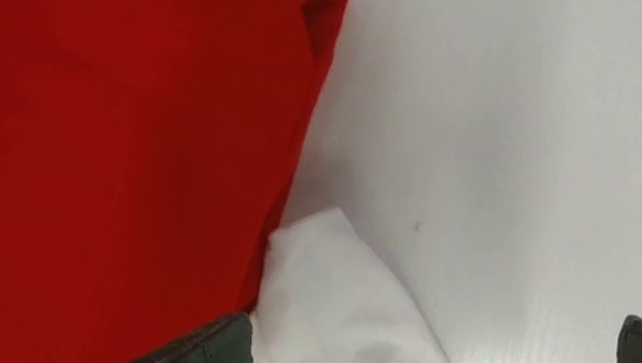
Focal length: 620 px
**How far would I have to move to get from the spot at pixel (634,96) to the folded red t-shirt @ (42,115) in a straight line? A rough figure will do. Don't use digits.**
Twenty-six centimetres.

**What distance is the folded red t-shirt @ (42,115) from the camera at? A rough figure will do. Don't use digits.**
Twenty-nine centimetres.

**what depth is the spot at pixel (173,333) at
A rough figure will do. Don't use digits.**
Twenty-seven centimetres.

